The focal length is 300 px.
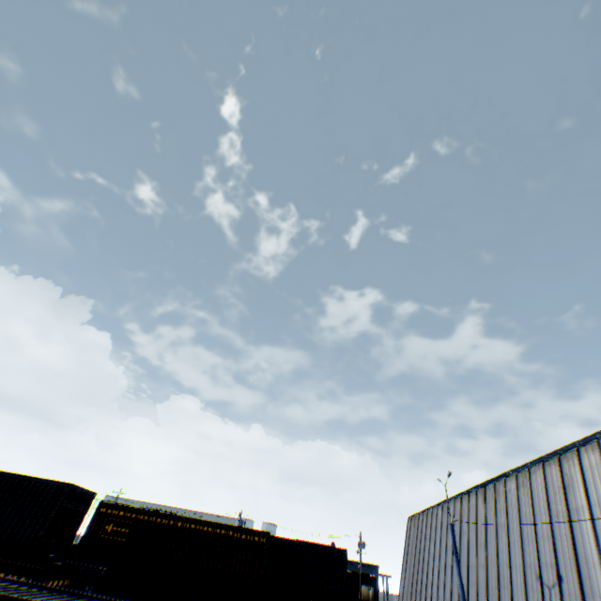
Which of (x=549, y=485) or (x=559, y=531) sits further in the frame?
(x=549, y=485)

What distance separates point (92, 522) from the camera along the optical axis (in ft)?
66.7

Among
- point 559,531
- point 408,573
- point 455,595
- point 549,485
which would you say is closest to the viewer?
point 559,531

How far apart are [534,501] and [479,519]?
706 cm

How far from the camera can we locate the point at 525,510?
18844 mm

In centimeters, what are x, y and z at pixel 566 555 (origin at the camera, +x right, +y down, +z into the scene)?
(1335, 1279, 1507)

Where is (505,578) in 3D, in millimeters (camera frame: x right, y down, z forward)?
(12771, 17330, 18703)

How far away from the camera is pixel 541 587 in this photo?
15914 millimetres

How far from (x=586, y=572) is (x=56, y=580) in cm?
2357

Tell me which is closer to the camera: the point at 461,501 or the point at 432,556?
the point at 461,501

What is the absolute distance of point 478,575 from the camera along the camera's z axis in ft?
70.3

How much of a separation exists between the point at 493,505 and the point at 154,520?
24306 millimetres

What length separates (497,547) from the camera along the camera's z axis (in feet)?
66.8

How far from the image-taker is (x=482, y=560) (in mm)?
21547

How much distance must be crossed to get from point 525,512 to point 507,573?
3907 millimetres

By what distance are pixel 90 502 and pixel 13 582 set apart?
8.78 m

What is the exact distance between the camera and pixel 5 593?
23.2 feet

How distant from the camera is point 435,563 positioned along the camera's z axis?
2825 centimetres

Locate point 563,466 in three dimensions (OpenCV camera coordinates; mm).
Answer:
(14847, 9342, 16938)

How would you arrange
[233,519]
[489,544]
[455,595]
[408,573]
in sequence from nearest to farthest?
[489,544], [455,595], [408,573], [233,519]

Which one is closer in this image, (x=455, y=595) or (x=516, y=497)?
(x=516, y=497)

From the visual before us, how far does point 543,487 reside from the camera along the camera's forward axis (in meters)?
17.8

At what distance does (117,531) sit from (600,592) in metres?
26.3
